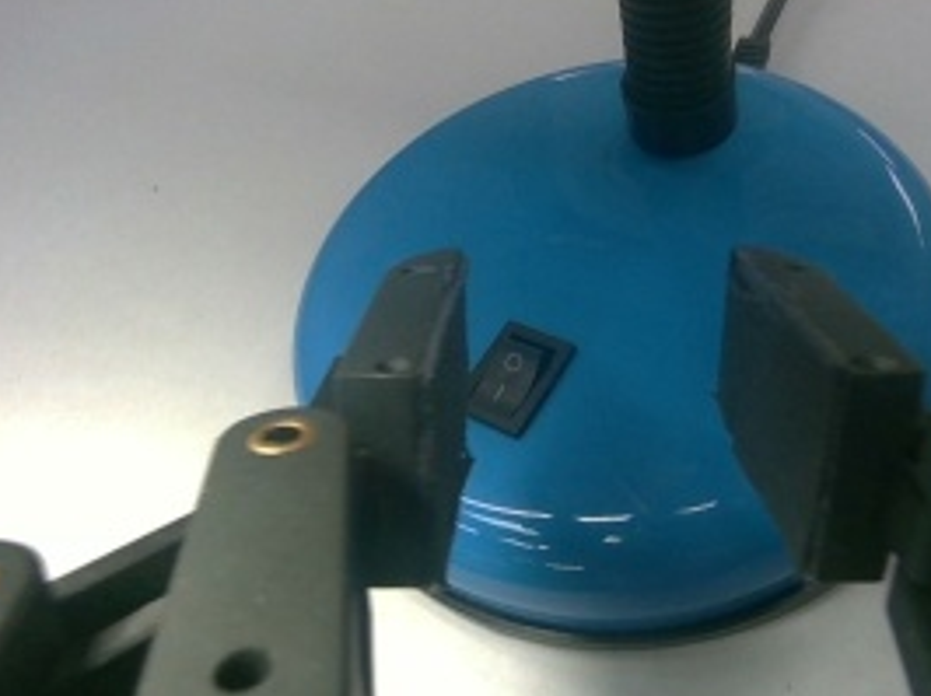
**Question:** Could you tell me how long the black rocker switch is in the real world?
**Answer:** ~0.8 in

**Question:** Tell me the distance from the viewpoint to the black rocker switch.
**Answer:** ~5.4 in

